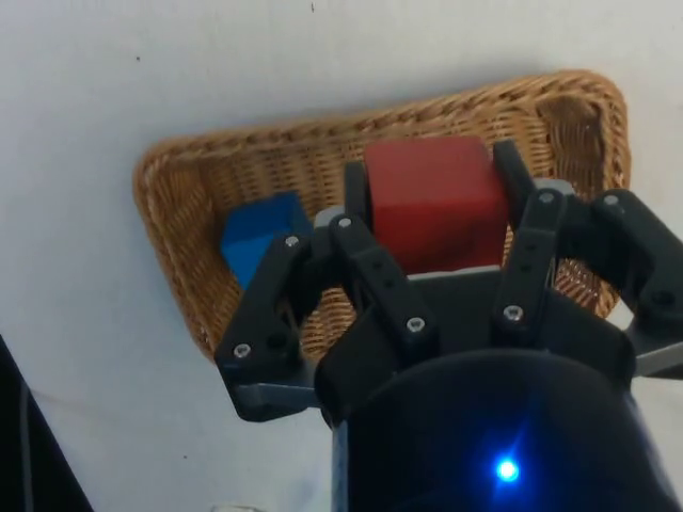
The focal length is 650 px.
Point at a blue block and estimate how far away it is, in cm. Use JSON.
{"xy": [259, 240], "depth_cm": 41.2}
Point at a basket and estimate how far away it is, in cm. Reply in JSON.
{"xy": [170, 225], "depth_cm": 41.6}
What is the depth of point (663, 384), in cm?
58.9
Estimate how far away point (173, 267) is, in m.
0.428
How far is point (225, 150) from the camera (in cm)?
37.7
